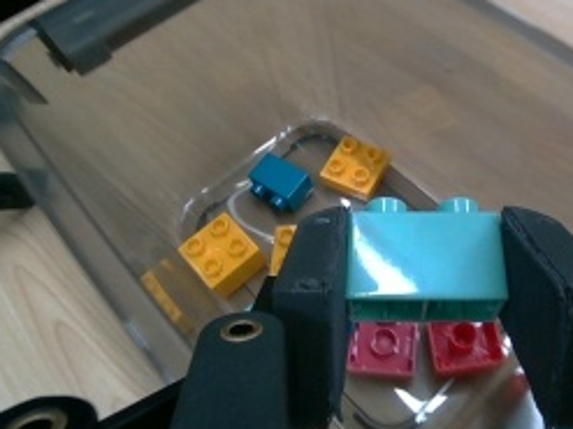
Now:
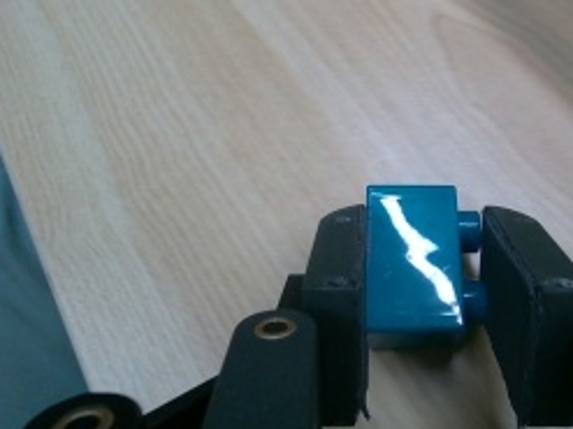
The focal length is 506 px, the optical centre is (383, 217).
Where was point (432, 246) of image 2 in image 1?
moved
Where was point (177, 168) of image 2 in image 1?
out of view
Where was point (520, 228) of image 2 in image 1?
on the gripper
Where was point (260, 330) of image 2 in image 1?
on the gripper
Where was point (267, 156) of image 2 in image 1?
out of view
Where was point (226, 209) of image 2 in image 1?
out of view
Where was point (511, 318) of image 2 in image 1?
on the gripper
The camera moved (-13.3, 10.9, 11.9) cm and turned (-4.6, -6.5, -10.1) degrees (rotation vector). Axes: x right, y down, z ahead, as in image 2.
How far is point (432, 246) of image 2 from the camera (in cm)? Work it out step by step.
In image 1: it moved, so can't triangulate
Estimated depth ≈ 8.8 cm
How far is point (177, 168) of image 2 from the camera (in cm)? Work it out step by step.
In image 1: out of view, so can't triangulate
Estimated depth ≈ 13.5 cm
